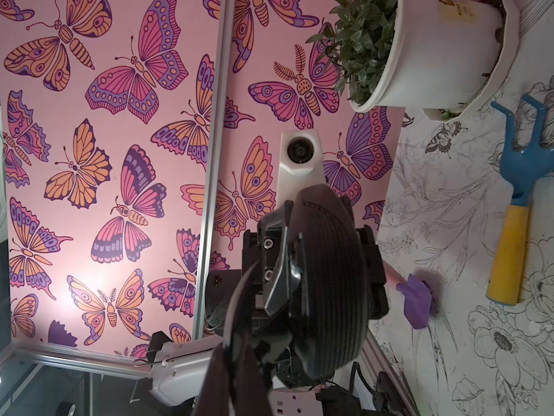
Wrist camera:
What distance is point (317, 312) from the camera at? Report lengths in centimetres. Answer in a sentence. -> From the viewpoint of this photo, point (317, 312) is 10.4 cm away.
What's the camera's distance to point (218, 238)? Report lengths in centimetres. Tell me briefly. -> Point (218, 238) lies at roughly 74.4 cm from the camera.
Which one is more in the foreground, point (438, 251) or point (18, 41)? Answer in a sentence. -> Between point (18, 41) and point (438, 251), the nearer to the camera turns out to be point (438, 251).
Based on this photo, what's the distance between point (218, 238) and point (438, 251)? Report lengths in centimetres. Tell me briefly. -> The distance of point (218, 238) from point (438, 251) is about 46.8 cm.
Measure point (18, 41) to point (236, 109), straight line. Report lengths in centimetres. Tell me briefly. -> The Euclidean distance from point (18, 41) to point (236, 109) measures 53.3 cm.
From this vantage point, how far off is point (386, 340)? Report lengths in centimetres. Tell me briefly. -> The camera sees point (386, 340) at a depth of 62.1 cm.
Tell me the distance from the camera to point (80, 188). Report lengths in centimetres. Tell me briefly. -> The camera is separated from point (80, 188) by 68.5 cm.
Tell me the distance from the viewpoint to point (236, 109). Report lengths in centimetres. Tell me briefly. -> The photo places point (236, 109) at a depth of 66.5 cm.
